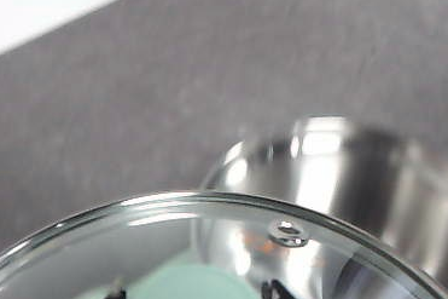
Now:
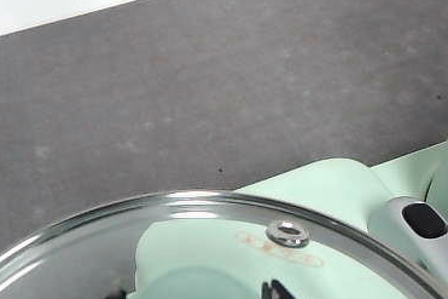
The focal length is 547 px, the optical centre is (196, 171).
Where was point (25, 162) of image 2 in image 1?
out of view
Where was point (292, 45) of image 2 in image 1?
[66, 127]
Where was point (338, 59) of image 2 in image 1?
[115, 135]
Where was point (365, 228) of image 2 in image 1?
out of view
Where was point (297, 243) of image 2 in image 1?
moved
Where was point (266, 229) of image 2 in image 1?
moved
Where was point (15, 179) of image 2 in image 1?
out of view
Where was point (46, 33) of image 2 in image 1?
out of view
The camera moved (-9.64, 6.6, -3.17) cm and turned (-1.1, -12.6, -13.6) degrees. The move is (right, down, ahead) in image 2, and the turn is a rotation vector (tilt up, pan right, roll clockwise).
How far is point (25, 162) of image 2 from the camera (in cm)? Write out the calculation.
In image 1: out of view, so can't triangulate
Estimated depth ≈ 49.5 cm
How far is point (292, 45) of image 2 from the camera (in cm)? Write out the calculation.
In image 1: (66, 127)
Lens distortion: small
Corrected for the turn = (66, 127) rotated by (1.1, 12.6, 13.6) degrees = (202, 103)
Shift in x = 202 - 292 = -90 px
Pixels from centre = 202 - 196 = 6 px
Depth = (focal length · move right - pixels from centre · move ahead) / shift = (547 · (-9.64) - 6 · (-3.17)) / (-90) = (-5273.08 - (-19.02)) / (-90) = -5254.06 / (-90) = 58.4 cm
